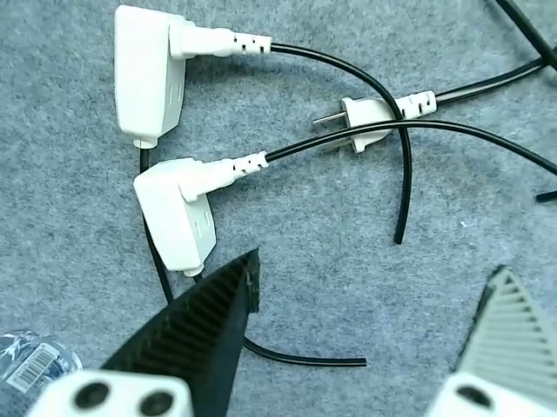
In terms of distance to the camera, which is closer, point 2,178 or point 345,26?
point 345,26

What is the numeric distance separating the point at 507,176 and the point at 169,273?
0.18 metres

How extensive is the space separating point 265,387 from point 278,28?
0.20 meters

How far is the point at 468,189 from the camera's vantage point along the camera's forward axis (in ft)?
0.62

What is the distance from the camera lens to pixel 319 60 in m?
0.16

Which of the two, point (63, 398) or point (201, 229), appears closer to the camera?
point (63, 398)

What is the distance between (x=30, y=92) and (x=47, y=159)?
0.108ft

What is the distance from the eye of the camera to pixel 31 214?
213 mm

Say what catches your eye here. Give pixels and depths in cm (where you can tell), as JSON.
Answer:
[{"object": "black cord", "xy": [406, 149]}, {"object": "barcode label", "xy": [26, 369], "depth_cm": 21.7}, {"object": "two-prong plug", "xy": [365, 122], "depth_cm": 16.7}]

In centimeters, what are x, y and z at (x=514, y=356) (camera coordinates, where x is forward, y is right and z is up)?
(8.3, 5.0, -3.1)

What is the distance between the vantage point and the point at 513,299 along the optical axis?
0.10 metres

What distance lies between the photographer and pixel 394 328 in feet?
0.73

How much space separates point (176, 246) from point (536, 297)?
18.7 centimetres

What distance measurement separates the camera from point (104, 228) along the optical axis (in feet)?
0.70

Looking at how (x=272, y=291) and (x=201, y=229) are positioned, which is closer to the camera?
(x=201, y=229)

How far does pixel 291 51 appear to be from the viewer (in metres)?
0.16

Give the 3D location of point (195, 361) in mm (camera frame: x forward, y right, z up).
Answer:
(85, -18, -33)

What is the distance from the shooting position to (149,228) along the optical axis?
19.2 centimetres
